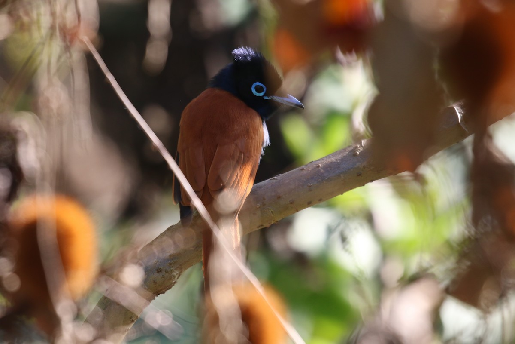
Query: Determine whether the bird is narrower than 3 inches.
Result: Yes.
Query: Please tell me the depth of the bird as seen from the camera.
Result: 15.1 inches.
